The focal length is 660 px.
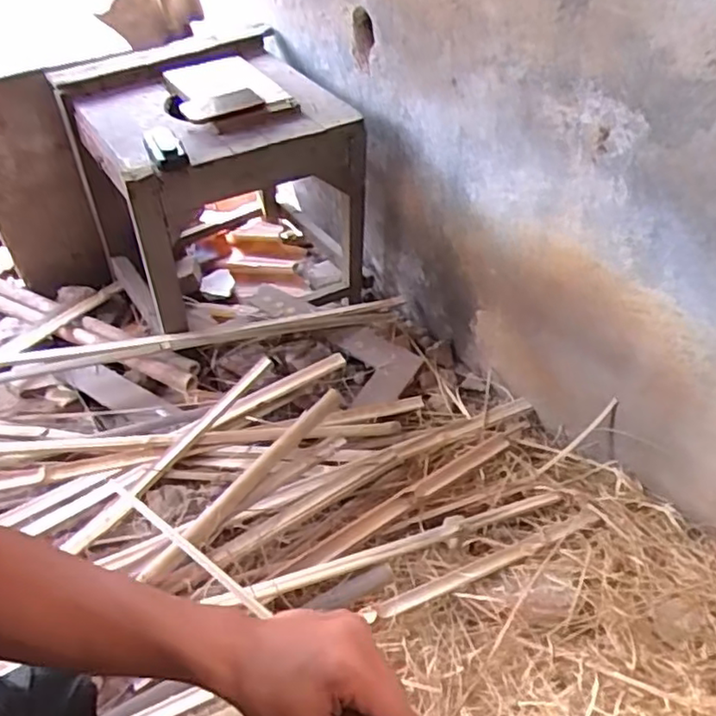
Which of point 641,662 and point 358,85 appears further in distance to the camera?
point 358,85

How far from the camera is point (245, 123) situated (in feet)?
3.71

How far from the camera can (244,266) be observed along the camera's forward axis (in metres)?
1.58

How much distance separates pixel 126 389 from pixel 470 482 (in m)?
0.66

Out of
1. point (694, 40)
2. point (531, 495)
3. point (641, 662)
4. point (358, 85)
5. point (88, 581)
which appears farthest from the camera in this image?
point (358, 85)

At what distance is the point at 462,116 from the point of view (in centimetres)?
101.0

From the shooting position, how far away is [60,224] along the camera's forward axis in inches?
57.08

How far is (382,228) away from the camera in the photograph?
1358 mm

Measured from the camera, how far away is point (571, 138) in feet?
2.83

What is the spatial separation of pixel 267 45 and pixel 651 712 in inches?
53.51

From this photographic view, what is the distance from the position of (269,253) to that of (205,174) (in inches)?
20.37

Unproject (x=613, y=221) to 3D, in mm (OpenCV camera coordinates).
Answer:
(335, -179, 861)

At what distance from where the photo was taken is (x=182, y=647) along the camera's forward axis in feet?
1.38

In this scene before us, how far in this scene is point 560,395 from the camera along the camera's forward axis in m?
1.09

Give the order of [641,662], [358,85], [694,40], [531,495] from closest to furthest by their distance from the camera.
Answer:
[694,40], [641,662], [531,495], [358,85]

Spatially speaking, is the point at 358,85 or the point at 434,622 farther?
the point at 358,85

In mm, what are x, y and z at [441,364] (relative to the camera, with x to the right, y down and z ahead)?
(164, 13, 1292)

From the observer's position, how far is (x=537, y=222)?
98.0 centimetres

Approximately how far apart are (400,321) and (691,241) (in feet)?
2.26

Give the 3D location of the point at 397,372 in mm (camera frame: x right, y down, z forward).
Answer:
(73, 27, 1228)

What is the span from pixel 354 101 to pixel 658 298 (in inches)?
26.29

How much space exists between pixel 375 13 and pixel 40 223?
2.770ft

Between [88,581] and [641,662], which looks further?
[641,662]
